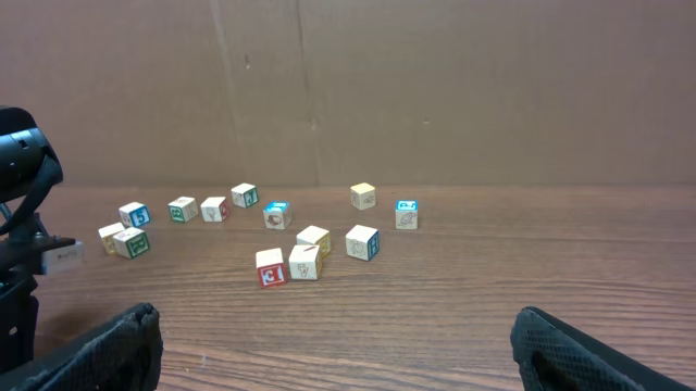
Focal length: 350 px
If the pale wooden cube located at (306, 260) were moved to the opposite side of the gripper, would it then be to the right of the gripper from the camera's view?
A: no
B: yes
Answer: B
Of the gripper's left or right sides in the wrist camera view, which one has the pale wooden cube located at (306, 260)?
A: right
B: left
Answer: B
